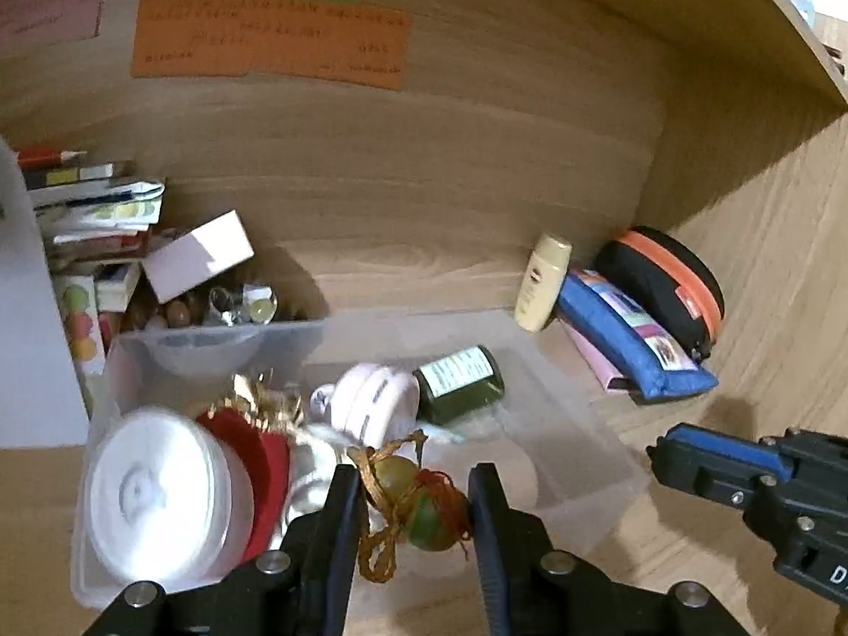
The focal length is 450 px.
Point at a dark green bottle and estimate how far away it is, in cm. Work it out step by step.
Location: (464, 380)
Edge pixels: (444, 356), (467, 413)
Span in the image = √((467 - 444)² + (413 - 356)²) = 61 px
Actual span ≈ 4.1 cm
Distance = focal length · actual span / span in the image = 450 · 4.1 / 61 = 30.2 cm
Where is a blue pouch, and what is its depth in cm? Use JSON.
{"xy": [599, 311], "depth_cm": 40.2}
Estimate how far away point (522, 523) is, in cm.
9.3
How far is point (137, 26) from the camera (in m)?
0.199
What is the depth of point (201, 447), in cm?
13.4
